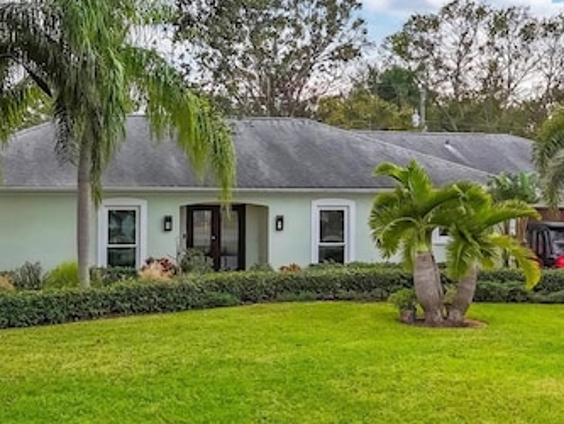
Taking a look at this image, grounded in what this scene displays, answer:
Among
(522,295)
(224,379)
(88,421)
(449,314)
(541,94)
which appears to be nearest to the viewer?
(88,421)

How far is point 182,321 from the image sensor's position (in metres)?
12.9

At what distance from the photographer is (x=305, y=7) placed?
36961mm

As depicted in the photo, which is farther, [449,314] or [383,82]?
[383,82]

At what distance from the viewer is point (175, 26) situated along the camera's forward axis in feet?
27.0

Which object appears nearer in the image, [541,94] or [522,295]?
[522,295]

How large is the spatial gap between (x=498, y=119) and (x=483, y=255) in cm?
3226

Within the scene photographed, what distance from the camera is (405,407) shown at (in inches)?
300

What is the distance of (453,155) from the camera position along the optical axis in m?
24.2

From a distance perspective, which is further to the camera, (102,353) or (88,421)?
(102,353)

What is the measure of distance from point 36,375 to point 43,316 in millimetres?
4092

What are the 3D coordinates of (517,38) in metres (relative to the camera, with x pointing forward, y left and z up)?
(41.66, -13.19, 9.76)

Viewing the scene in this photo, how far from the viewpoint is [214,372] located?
8992 mm

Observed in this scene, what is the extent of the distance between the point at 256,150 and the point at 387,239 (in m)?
8.26

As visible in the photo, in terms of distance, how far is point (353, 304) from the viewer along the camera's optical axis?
1518cm

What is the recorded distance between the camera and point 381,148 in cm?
2176

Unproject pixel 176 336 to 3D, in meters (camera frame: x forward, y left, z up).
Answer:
(11.38, 1.62, -1.91)

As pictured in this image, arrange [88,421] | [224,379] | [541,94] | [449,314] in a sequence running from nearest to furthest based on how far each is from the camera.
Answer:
[88,421]
[224,379]
[449,314]
[541,94]

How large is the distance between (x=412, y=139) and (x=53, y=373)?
1840 centimetres

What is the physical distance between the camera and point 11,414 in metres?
7.27

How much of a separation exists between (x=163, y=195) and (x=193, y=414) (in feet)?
36.6

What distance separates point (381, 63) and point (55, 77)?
32.1 m

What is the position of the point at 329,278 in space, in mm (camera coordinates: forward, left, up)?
(15956, -1011, -1430)
